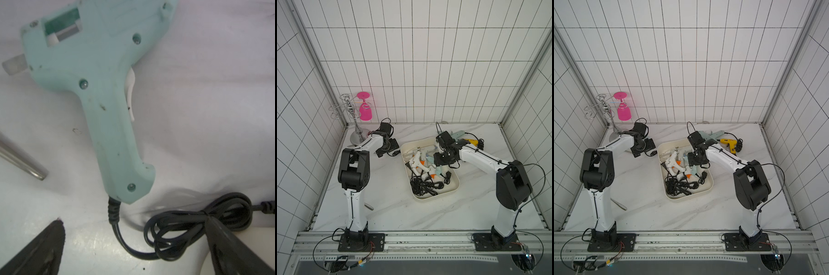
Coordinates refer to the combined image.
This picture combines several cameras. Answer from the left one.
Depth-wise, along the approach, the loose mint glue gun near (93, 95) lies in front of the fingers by 25 millimeters.
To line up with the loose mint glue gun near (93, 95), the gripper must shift left.
